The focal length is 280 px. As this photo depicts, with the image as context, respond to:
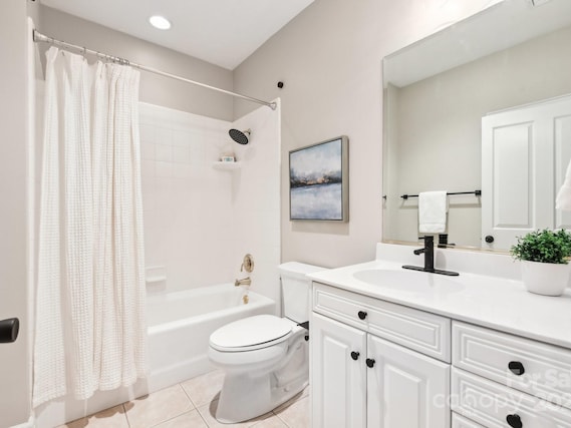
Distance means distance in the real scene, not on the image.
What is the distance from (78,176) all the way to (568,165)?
7.34 feet

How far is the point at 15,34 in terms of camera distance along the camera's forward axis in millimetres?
1273

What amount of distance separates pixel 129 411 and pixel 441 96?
7.85ft

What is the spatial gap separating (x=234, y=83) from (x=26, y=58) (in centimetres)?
177

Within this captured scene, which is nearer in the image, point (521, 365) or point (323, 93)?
point (521, 365)

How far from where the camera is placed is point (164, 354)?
6.07 feet

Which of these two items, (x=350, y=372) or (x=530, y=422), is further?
(x=350, y=372)

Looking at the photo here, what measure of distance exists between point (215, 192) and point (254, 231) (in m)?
0.57

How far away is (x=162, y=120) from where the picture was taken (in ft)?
7.97

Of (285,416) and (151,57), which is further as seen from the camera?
(151,57)

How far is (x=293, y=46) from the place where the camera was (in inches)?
82.0

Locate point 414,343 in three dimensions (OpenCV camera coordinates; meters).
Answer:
(0.40, 0.40, 0.87)

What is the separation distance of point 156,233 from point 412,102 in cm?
212

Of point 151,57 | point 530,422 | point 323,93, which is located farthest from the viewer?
point 151,57

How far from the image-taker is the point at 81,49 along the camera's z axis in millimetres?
1593

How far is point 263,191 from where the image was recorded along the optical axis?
2407mm

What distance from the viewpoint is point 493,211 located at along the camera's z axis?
3.89 ft

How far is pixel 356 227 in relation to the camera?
1687mm

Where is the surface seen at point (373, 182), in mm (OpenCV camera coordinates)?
(499, -176, 1592)

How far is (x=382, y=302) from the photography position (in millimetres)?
967

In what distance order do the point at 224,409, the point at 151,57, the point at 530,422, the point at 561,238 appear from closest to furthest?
the point at 530,422 < the point at 561,238 < the point at 224,409 < the point at 151,57

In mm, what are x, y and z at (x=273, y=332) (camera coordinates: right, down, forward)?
(-67, 673, 1612)

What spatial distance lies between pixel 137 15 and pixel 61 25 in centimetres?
53
